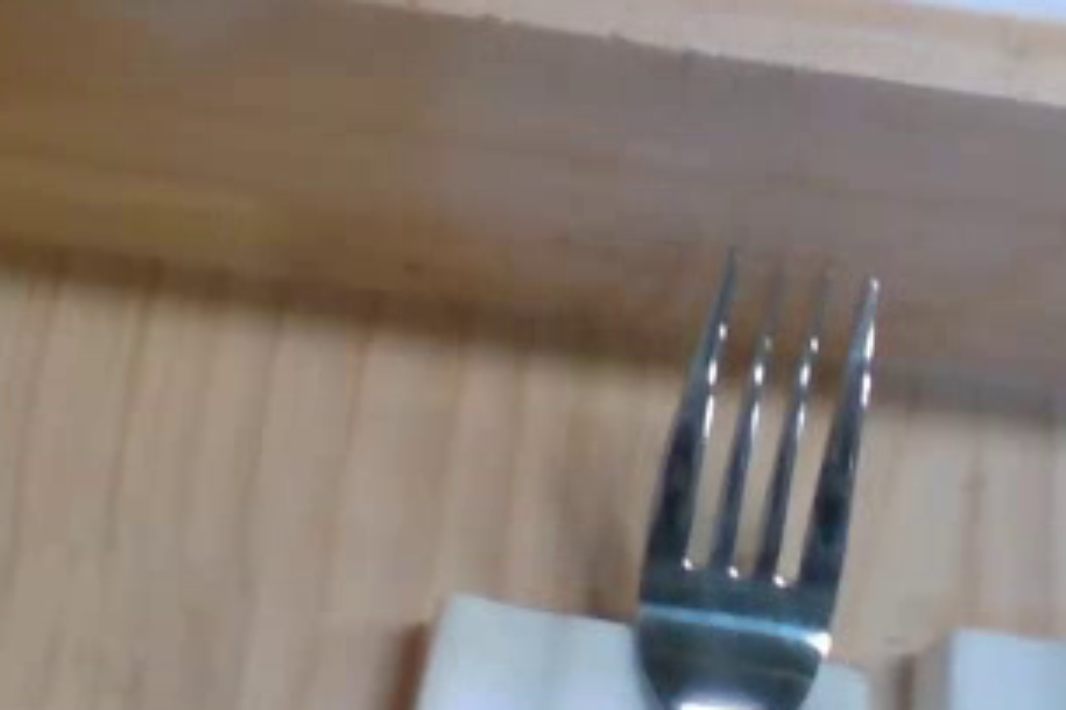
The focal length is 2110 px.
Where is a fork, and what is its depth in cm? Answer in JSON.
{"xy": [735, 641], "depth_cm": 35.2}
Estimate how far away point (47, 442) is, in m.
0.38
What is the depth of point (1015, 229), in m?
0.35
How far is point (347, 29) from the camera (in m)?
0.32
